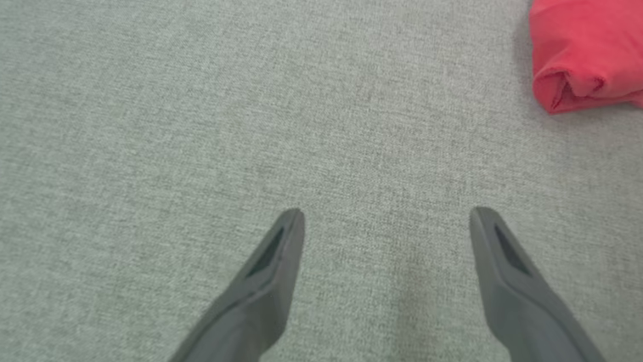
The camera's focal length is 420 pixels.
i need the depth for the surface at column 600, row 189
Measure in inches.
6.4 inches
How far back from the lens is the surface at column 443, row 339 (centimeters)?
13.1 centimeters
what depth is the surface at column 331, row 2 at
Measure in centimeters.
23.0 centimeters
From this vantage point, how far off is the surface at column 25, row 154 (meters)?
0.165 meters
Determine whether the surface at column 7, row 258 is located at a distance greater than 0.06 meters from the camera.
yes
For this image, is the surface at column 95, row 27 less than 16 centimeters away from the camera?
no
